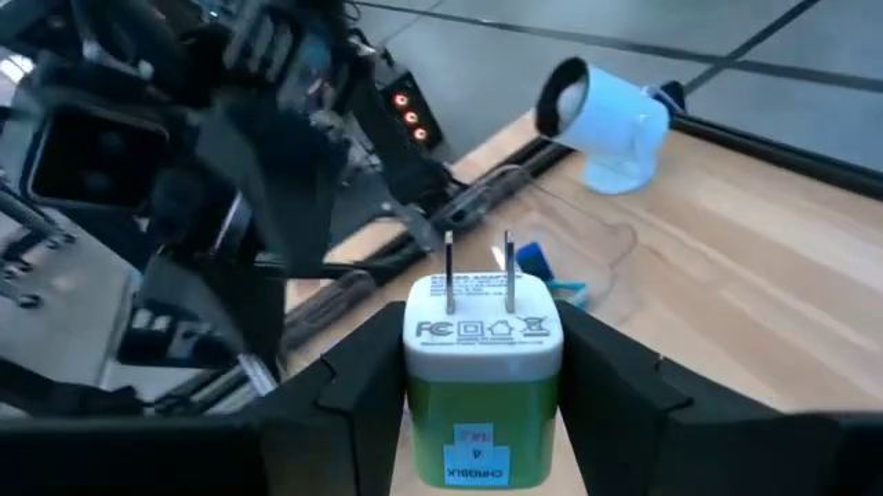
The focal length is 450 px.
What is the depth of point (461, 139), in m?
2.727
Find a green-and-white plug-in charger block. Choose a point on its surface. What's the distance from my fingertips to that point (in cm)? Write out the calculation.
Where the fingertips would meet: pixel (483, 322), depth ~ 10.9 cm
Green-and-white plug-in charger block: pixel (482, 379), depth ~ 8.5 cm
Ahead = object depth - fingertip depth = 8.5 - 10.9 = -2.4 cm
Right of the fingertips ~ -0.2 cm
Down from the fingertips ~ 0.7 cm
Distance = sqrt(ahead**2 + right**2 + down**2) = sqrt((-2.4)**2 + (-0.2)**2 + 0.7**2) = 2.5 cm
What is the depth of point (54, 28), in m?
0.200
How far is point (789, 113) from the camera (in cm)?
171.3
